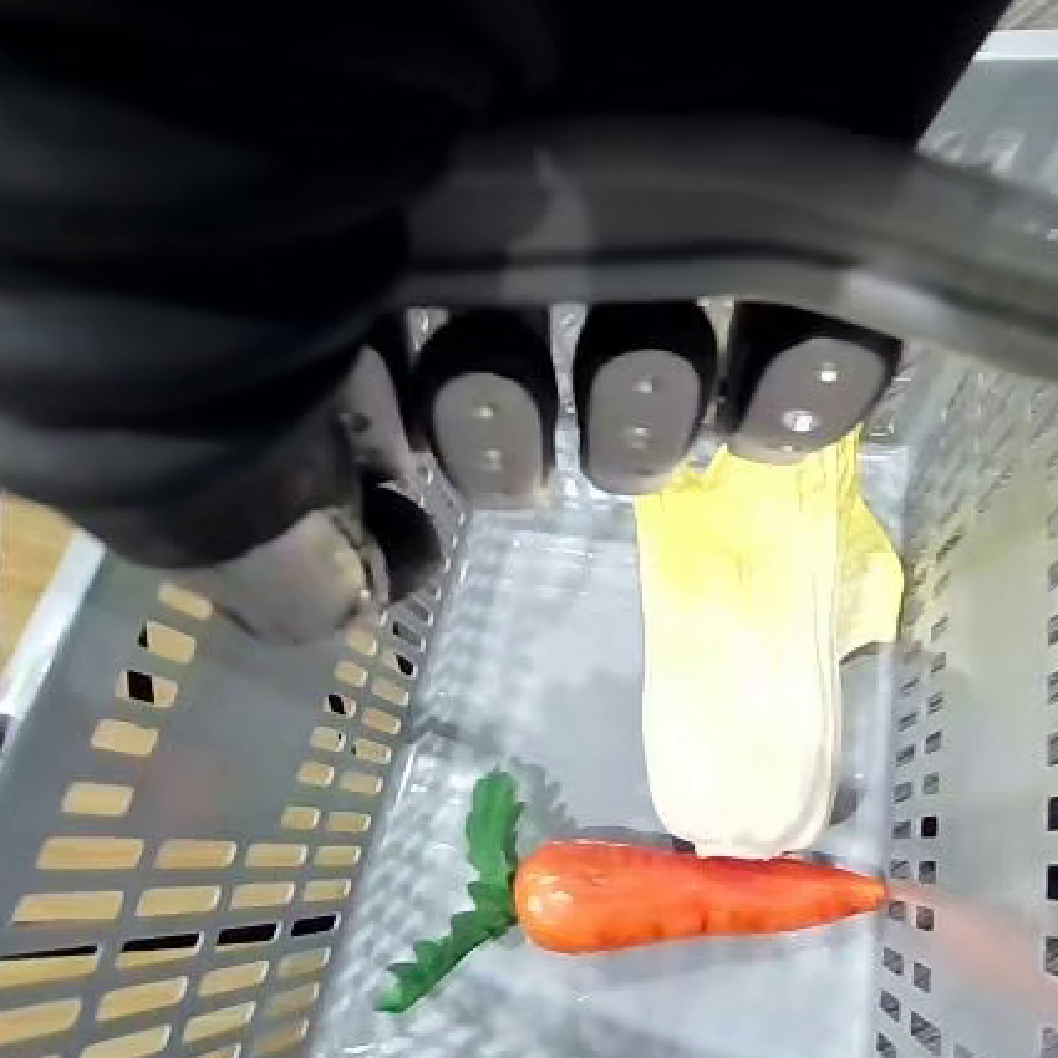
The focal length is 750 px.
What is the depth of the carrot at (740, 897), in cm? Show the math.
Physical size: about 13.7 cm
Edge pixels: (514, 897), (884, 897)
Apparent size = 884 - 514 = 370 px
Depth = focal length * physical size / apparent size = 750 * 13.7 / 370 = 27.8 cm
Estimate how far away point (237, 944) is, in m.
0.247
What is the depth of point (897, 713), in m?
0.288
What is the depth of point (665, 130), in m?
0.064
